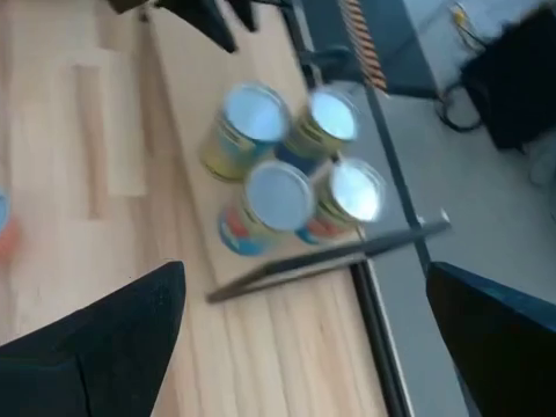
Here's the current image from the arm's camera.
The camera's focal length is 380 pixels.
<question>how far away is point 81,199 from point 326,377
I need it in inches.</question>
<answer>Somewhere around 13.7 inches.</answer>
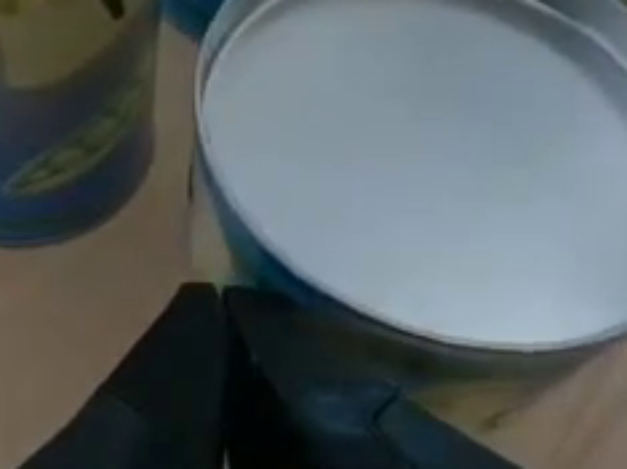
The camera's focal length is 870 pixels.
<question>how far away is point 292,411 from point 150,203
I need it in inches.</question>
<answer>Somewhere around 5.8 inches.</answer>
